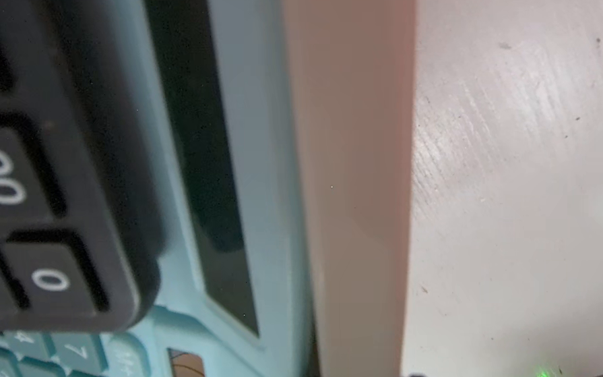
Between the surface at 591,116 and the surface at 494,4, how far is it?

6.6 centimetres

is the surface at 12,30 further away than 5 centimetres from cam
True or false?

True

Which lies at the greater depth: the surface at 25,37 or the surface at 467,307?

The surface at 467,307

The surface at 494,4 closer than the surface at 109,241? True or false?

False

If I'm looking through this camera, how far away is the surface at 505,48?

17.4 centimetres

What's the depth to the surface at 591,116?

18.1 centimetres

